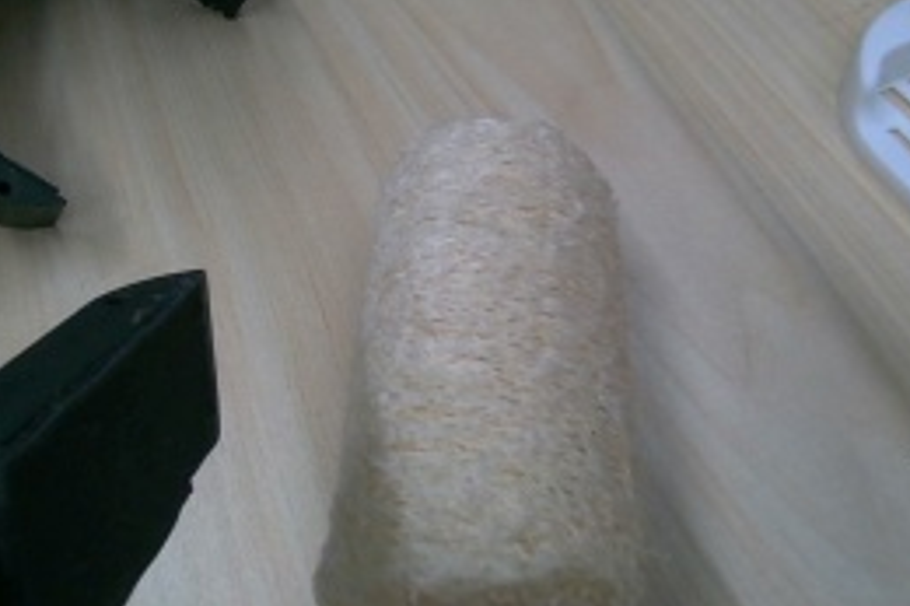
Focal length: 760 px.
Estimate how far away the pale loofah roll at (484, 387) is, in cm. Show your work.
Real size ≈ 4.2 cm
Edge pixels: (362, 367), (628, 412)
Size in the image = √((628 − 362)² + (412 − 367)²) = 270 px
Depth = focal length × real size / size in the image = 760 × 4.2 / 270 = 11.8 cm
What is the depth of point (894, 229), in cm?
17.6
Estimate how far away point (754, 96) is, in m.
0.200
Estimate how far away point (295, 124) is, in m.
0.203
